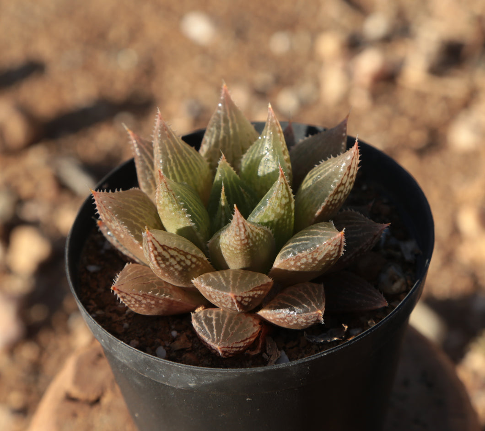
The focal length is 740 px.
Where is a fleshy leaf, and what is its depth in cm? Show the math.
Location: (153, 292)
Edges: (115, 281), (205, 304)
Size in pixels = sqrt((205 - 115)^2 + (304 - 281)^2) = 93 px
Physical size ≈ 1.9 cm
Distance = focal length * physical size / size in pixels = 740 * 1.9 / 93 = 15.1 cm
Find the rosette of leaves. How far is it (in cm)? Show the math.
Location: (237, 227)
Edges: (102, 230), (385, 225)
Size in pixels = sqrt((385 - 102)^2 + (230 - 225)^2) = 283 px
Physical size ≈ 5.8 cm
Distance = focal length * physical size / size in pixels = 740 * 5.8 / 283 = 15.2 cm
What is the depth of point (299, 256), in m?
0.141
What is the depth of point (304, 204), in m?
0.154
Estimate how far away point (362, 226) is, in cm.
15.5
